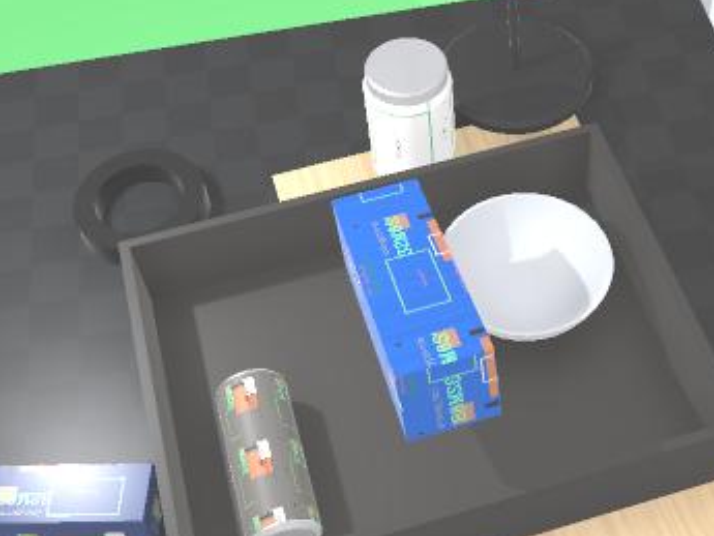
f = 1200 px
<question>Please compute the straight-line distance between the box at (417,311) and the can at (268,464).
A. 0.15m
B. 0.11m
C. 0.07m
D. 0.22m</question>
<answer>A</answer>
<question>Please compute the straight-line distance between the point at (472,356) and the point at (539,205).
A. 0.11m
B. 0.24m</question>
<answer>B</answer>
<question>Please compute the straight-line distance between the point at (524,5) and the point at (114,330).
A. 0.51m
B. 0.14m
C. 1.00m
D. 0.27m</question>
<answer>A</answer>
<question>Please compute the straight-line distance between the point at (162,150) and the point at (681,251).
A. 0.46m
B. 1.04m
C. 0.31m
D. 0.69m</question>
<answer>A</answer>
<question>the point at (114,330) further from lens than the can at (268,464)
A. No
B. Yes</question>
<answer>B</answer>
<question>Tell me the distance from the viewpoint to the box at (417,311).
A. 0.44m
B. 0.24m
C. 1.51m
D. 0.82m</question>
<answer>D</answer>
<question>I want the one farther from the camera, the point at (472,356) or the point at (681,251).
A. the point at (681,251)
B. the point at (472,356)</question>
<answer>A</answer>
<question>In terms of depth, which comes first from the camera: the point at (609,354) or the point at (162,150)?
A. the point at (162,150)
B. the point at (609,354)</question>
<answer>B</answer>
